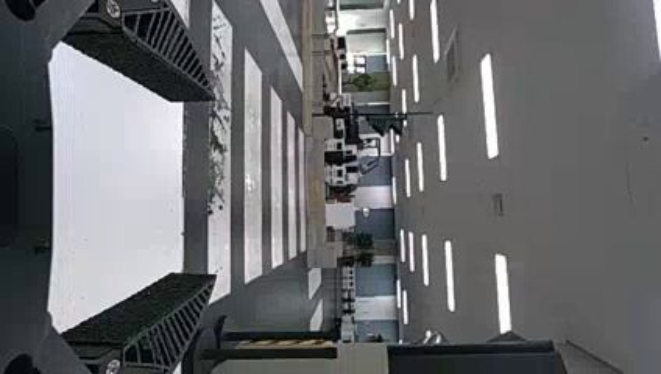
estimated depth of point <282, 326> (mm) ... 4384
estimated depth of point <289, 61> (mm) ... 5394
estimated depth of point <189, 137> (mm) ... 2156
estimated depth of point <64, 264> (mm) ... 365
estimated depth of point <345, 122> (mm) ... 9681
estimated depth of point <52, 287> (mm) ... 350
